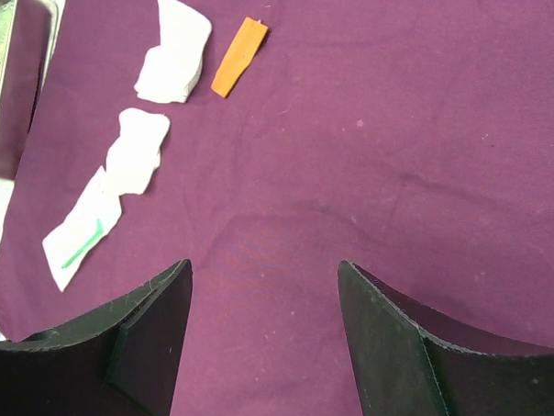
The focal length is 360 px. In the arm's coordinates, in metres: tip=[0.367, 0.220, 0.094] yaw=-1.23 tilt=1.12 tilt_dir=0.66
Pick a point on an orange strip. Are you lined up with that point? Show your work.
Orange strip: pixel (251, 34)
Going straight down, the gripper lands at: (336, 272)
Error right in the picture ~ -0.055 m
Error up in the picture ~ 0.169 m
Picture right, in the arm's axes = (cos(yaw), sin(yaw)) = (cos(-1.23), sin(-1.23)) = (0.334, -0.942)
Picture up, in the arm's axes = (-sin(yaw), cos(yaw)) = (0.942, 0.334)
Move = error right * picture right + error up * picture up = -0.055 * (0.334, -0.942) + 0.169 * (0.942, 0.334) = (0.141, 0.108) m
Target = tip + move = (0.367, 0.220) + (0.141, 0.108) = (0.508, 0.328) m
Distance to move = sqrt(0.141**2 + 0.108**2) = 0.178 m
Lined up (within 0.02 m)? 0.178 >= 0.02, so no
